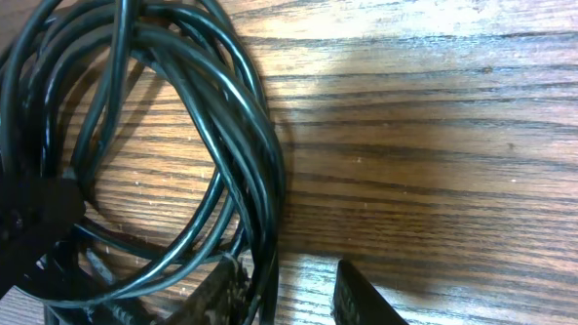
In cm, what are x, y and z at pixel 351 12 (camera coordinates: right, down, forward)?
(1.8, -4.3, 8.9)

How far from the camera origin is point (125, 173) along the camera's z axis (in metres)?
0.125

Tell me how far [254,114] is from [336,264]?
0.055m

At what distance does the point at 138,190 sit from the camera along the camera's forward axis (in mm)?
124

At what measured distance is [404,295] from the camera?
0.098m

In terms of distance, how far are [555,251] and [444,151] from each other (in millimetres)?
39

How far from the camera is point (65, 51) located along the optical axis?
11.5cm

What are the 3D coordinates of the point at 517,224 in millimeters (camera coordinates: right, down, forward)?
(62, 17, 85)

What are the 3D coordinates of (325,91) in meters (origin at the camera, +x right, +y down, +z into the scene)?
(0.011, -0.021, 0.095)

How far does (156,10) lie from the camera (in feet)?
0.332

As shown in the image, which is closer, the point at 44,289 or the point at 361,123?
the point at 361,123

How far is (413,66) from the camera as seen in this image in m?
0.086

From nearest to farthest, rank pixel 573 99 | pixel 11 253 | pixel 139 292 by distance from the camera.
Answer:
pixel 573 99, pixel 11 253, pixel 139 292

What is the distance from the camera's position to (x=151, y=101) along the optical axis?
0.377ft

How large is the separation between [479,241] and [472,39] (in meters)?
0.055

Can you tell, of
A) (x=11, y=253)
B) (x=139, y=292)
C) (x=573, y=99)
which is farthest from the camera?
(x=139, y=292)

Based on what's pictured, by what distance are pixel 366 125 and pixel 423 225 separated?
3.4cm

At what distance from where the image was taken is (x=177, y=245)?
0.111 metres

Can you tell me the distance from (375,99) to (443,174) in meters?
0.029

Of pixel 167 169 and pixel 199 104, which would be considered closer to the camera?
pixel 199 104

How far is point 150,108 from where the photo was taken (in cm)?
11.6

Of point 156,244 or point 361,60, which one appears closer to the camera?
point 361,60

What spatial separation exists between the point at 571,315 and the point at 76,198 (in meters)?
0.166
